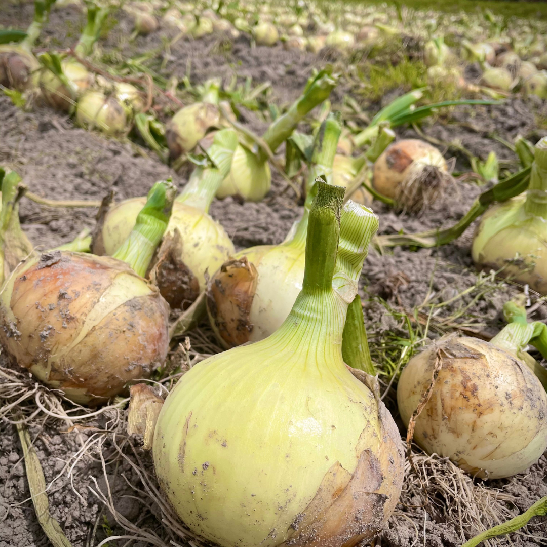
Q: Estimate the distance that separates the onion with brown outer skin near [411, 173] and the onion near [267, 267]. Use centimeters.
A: About 28 cm
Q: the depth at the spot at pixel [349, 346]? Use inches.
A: About 17 in
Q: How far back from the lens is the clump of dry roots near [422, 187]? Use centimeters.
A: About 67 cm
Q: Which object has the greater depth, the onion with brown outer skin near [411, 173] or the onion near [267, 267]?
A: The onion with brown outer skin
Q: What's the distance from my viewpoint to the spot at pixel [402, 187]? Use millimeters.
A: About 685 mm
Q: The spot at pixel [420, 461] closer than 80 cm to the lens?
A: Yes
